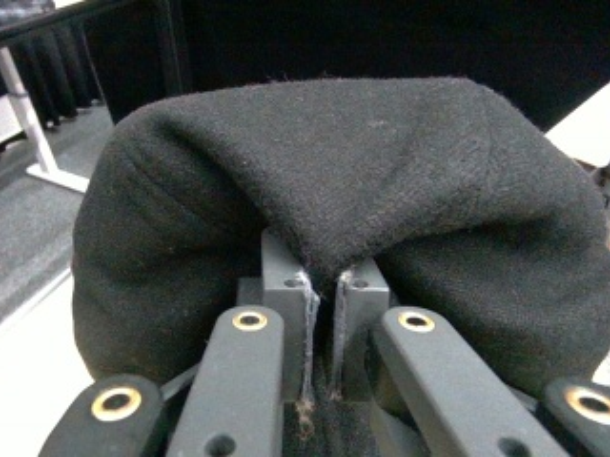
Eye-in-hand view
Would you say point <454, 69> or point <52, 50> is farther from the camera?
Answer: point <52, 50>
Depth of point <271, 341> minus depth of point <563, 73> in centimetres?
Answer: -104.5
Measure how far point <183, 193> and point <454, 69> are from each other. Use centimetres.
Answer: 127.6
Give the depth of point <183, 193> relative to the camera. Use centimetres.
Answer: 9.2
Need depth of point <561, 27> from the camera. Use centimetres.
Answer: 105.6
